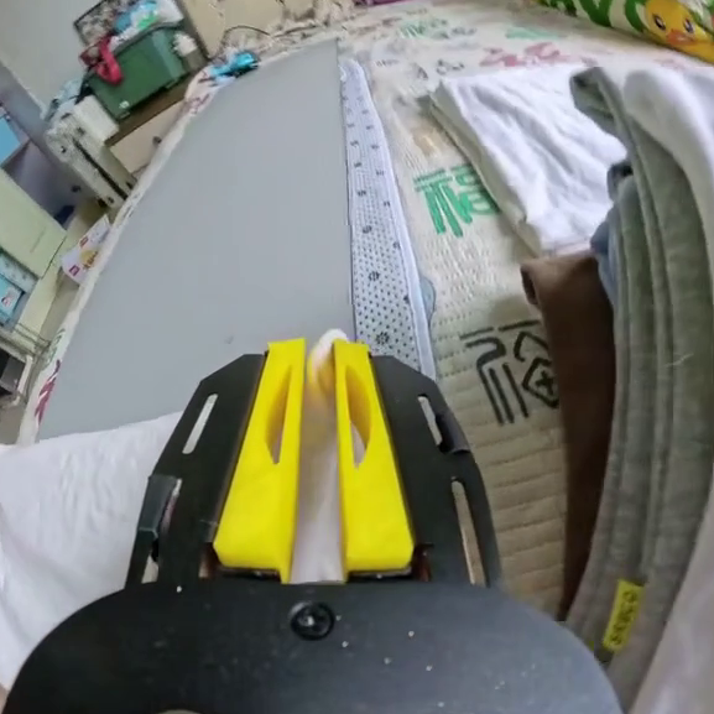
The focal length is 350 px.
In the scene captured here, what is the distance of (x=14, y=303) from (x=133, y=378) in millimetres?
2516

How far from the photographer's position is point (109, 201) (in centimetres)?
182.4

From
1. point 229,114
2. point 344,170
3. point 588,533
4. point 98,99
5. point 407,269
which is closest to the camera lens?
point 588,533

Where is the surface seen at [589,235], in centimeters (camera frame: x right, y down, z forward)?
(21.8, -10.9, 27.5)

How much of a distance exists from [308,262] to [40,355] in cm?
231.6

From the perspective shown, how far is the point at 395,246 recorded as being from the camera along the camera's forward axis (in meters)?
0.36

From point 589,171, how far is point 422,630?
437mm

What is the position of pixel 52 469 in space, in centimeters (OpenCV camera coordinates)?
(-34.7, 13.4, 29.1)

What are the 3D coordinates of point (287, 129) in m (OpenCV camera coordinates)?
(-0.131, -0.465, 0.612)

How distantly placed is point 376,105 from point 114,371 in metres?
0.64

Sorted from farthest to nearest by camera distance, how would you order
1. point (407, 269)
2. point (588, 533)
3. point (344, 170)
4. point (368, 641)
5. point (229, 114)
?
point (229, 114) > point (344, 170) > point (407, 269) > point (588, 533) > point (368, 641)

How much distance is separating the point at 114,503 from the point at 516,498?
0.34 m

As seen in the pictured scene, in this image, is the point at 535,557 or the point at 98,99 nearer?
the point at 535,557

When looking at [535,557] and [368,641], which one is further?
[535,557]

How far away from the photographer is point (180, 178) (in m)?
0.67

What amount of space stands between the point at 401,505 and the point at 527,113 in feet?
1.66

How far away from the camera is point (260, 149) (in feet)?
1.98

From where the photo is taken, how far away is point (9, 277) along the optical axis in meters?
1.61

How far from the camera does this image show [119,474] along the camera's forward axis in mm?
264

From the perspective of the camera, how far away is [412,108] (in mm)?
518

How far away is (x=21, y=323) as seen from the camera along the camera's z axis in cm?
164.0

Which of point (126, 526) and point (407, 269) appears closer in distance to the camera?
point (126, 526)

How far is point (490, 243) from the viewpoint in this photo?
0.34 meters
